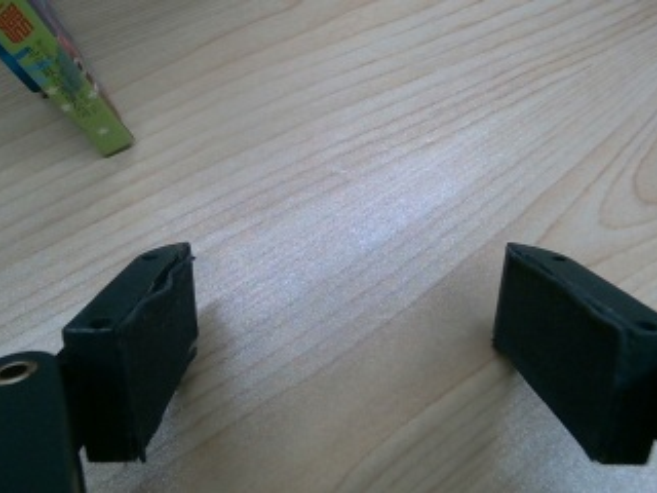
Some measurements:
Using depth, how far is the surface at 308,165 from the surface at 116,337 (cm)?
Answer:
8.2
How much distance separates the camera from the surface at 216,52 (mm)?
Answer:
152
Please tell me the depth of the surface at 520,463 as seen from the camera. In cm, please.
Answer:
9.3
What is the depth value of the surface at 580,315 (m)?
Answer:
0.068
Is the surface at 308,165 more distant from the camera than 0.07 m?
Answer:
yes
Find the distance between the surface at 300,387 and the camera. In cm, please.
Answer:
9.8
